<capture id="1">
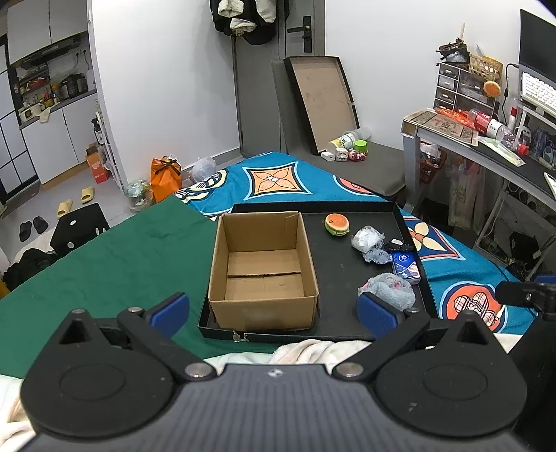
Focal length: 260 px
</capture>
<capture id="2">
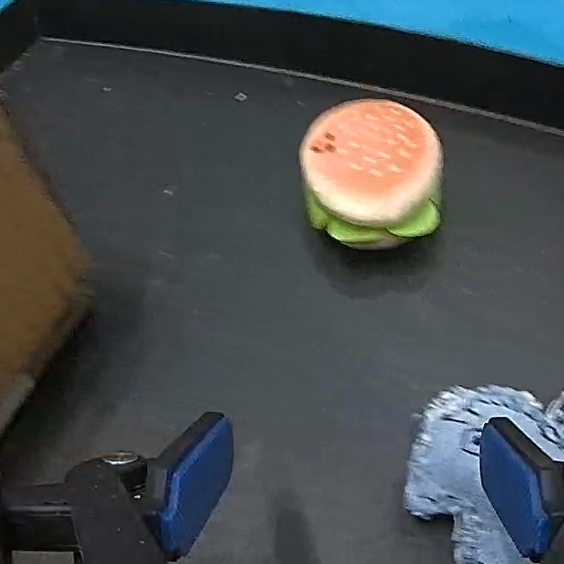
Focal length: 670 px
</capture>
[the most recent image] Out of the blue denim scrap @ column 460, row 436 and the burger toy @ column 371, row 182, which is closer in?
The blue denim scrap.
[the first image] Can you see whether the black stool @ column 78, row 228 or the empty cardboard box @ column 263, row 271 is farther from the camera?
The black stool.
